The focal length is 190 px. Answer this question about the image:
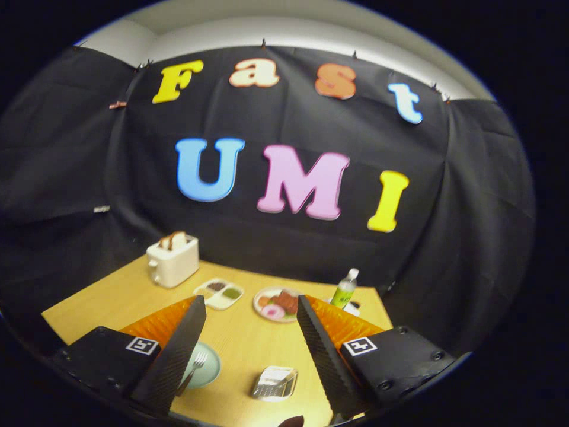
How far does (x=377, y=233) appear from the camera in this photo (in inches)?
32.77

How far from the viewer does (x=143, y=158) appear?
0.815 meters

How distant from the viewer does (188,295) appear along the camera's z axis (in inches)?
23.79

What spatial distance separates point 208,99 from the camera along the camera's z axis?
72.6cm

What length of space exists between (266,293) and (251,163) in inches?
24.15

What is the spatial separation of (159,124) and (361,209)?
111.4 centimetres

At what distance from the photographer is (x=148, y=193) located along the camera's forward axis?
0.866 metres

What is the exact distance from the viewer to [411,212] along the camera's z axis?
79.6 cm

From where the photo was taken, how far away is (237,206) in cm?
84.3

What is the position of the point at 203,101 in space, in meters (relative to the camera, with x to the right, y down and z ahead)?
(-0.365, -0.630, 0.731)

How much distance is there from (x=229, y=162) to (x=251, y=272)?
604mm

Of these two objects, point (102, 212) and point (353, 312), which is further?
point (102, 212)

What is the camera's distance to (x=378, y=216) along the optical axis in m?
0.813

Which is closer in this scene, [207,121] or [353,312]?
[353,312]

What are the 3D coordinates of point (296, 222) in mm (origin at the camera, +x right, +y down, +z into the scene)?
(54, 42, 843)

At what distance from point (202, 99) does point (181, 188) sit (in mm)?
528

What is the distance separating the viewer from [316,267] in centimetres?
89.1

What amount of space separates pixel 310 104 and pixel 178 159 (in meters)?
0.676

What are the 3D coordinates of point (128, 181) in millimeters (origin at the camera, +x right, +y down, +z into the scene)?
(-904, -236, 859)

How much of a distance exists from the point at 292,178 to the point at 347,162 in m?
0.249
